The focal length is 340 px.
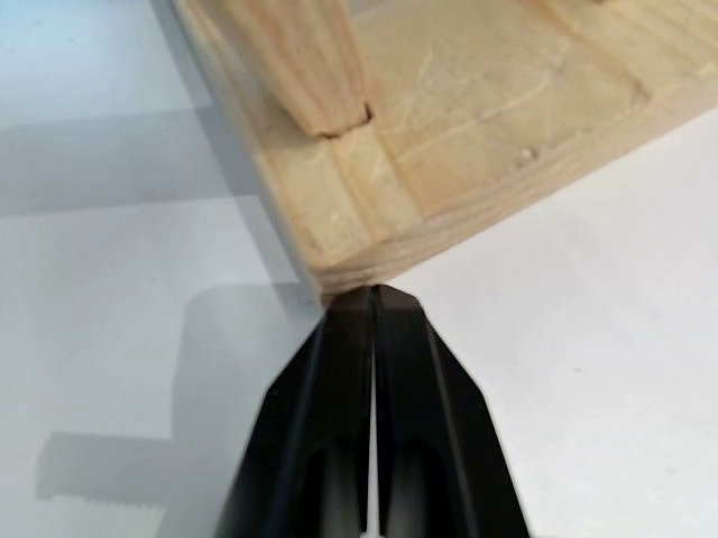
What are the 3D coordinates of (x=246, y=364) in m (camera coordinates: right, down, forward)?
(-0.034, 0.023, 0.097)

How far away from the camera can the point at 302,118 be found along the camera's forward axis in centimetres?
7.9

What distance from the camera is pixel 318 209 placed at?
8.4 centimetres

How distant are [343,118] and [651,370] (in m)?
0.109

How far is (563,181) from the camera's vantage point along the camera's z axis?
10.7 cm

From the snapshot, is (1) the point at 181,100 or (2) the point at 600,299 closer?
(2) the point at 600,299

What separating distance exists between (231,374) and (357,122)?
0.077 metres

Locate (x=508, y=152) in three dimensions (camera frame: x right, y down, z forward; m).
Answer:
(0.037, -0.034, 0.088)

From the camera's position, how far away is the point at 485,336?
99mm

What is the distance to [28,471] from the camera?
3.49 inches

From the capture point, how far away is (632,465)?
0.089 metres

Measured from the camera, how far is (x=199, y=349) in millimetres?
100

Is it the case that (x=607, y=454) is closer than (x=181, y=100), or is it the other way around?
(x=607, y=454)

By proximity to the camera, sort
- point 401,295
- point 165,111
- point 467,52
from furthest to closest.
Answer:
point 165,111, point 467,52, point 401,295

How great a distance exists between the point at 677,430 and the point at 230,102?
0.157 meters

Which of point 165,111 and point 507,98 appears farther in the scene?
point 165,111

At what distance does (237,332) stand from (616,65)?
13.3 centimetres

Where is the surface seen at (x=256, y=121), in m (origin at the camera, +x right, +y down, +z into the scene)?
(-0.030, -0.046, 0.096)

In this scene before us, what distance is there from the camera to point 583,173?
0.109 m

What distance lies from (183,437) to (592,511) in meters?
0.107

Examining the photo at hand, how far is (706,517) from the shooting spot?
83 millimetres

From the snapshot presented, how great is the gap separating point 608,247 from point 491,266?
0.122 ft

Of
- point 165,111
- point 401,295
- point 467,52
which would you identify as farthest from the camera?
point 165,111
